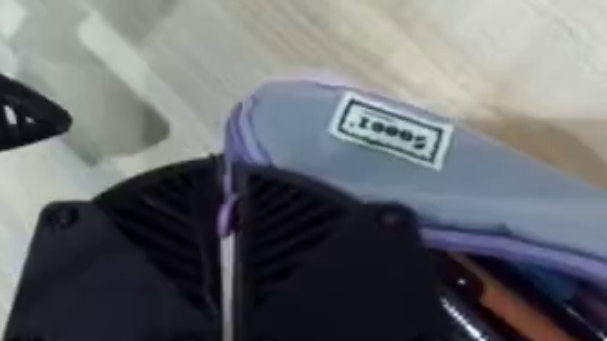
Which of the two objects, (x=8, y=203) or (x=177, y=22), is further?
(x=8, y=203)

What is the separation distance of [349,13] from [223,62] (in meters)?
0.061

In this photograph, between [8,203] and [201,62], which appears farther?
[8,203]

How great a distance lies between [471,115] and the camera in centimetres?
28.1

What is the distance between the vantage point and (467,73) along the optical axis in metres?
0.281

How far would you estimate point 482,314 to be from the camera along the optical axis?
0.827 ft

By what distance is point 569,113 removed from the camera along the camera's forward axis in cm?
27.4

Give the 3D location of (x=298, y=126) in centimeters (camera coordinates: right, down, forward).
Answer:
(-0.2, -1.6, 23.5)

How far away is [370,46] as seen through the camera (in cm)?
28.9

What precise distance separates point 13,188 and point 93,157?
5.0cm

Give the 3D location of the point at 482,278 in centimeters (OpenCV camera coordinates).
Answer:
(6.1, 3.7, 24.4)

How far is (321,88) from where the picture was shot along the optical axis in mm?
251

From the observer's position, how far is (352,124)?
23.8 centimetres

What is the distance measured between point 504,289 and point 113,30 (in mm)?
207

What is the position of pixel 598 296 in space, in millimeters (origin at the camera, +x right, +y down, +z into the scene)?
(98, 41, 242)

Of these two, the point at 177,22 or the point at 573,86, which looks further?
the point at 177,22

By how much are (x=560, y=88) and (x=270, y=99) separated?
11.6 centimetres

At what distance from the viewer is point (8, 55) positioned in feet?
1.078

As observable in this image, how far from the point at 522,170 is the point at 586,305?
0.167ft

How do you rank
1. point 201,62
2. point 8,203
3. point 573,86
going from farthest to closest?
point 8,203
point 201,62
point 573,86

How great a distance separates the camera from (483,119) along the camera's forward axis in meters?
0.281

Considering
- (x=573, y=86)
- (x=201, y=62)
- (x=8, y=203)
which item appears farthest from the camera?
(x=8, y=203)

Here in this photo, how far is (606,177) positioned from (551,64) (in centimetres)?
4.8
